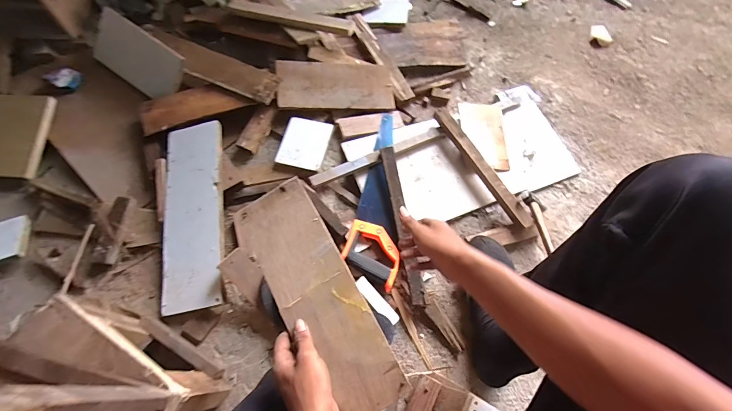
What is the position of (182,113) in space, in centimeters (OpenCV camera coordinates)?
(-43.7, -21.9, 84.1)

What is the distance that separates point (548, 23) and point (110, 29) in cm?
127.3

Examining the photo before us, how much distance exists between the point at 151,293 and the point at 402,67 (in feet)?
2.69

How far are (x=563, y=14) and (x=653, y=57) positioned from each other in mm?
304

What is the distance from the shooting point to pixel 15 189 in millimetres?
776

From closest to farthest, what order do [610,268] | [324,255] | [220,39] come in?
[610,268]
[324,255]
[220,39]

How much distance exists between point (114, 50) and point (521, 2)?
4.080 ft

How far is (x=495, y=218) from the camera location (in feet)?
2.75

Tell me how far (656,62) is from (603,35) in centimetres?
17.6

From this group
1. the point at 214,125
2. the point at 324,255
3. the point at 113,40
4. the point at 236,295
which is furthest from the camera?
the point at 113,40

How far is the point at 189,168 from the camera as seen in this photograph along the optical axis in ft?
2.51

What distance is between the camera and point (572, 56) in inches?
42.85

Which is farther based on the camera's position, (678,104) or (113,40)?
(678,104)

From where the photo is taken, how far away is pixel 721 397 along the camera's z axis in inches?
9.99

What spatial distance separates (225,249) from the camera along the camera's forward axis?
0.71 meters

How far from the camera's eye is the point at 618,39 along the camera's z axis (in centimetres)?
112.5

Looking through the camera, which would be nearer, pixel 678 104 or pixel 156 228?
pixel 156 228

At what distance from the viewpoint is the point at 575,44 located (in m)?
1.11

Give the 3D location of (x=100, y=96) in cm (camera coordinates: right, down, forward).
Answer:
(-66.1, -27.1, 87.8)

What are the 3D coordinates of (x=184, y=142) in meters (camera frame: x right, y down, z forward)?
(-0.408, -0.141, 0.792)

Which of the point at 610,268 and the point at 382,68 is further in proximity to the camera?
the point at 382,68

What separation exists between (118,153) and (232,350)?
513 millimetres

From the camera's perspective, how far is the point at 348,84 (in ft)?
2.94
